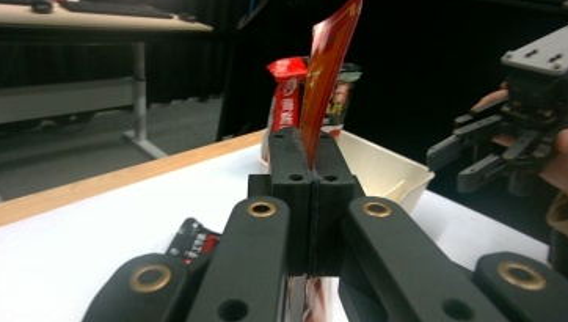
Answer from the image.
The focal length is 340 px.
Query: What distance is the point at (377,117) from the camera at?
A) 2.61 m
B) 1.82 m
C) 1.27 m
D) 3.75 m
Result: C)
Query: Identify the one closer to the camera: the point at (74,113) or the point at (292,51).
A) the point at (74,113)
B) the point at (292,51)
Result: B)
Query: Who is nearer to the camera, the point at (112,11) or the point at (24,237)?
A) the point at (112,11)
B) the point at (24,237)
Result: B)
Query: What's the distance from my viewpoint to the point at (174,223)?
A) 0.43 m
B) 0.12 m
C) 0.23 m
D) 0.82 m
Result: A)
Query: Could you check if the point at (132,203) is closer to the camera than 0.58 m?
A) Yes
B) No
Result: A)
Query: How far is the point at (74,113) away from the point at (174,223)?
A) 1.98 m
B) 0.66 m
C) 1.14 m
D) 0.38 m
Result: A)
